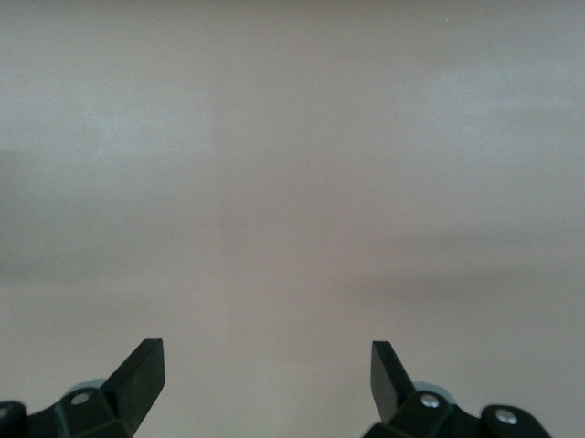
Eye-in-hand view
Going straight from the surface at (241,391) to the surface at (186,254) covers 0.262 m.
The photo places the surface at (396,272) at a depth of 0.586 m.
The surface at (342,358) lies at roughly 0.607 m from the camera.
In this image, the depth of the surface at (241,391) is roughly 0.615 m.
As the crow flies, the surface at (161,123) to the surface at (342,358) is 0.488 m.
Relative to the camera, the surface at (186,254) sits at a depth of 0.578 m.
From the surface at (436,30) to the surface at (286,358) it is 0.578 m.
